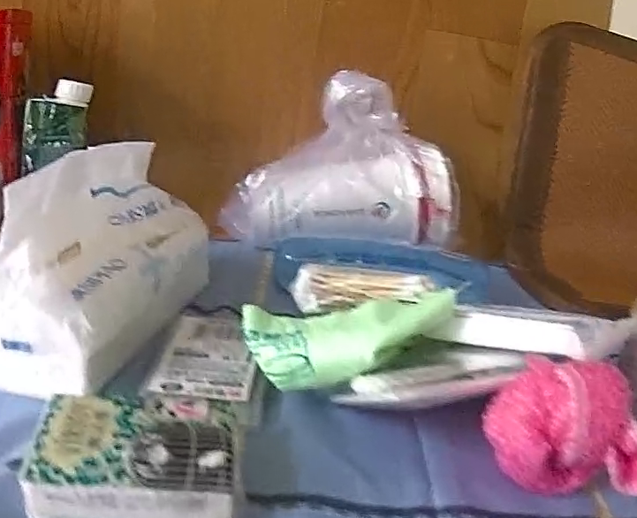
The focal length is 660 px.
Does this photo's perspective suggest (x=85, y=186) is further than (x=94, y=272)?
Yes

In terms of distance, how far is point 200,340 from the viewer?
0.334 m

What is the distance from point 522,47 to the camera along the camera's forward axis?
1.912 feet

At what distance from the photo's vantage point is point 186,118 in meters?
0.587

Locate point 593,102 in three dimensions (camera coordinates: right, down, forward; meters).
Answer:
(0.249, -0.157, 0.564)

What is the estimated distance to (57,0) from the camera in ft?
1.759

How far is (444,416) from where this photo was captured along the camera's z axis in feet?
0.998

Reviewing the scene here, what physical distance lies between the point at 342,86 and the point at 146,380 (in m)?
0.306

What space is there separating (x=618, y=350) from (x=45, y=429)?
0.266 m

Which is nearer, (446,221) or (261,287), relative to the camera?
(261,287)

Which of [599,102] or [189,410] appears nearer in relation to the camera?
[189,410]

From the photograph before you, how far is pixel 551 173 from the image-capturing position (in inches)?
22.51

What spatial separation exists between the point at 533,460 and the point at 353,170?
12.65 inches

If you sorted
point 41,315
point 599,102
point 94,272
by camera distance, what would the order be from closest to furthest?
point 41,315 < point 94,272 < point 599,102

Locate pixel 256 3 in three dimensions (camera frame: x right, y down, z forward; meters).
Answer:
(-0.054, -0.231, 0.556)

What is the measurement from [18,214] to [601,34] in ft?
1.743

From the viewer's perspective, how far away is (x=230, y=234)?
533 mm

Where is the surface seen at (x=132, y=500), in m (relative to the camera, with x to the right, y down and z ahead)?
(-0.065, 0.080, 0.207)

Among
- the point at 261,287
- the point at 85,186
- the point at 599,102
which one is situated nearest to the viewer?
the point at 85,186

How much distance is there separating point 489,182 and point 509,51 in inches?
5.11

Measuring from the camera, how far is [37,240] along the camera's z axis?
11.16 inches

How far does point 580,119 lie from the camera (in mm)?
565

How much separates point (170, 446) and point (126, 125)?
1.398 feet
